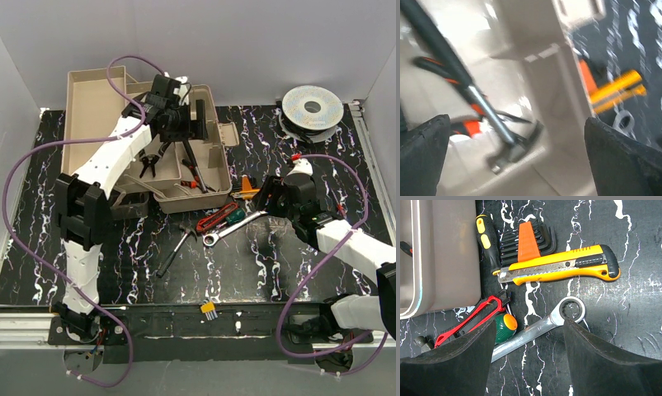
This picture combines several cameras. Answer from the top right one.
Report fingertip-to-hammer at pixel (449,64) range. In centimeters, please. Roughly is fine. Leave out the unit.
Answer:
13
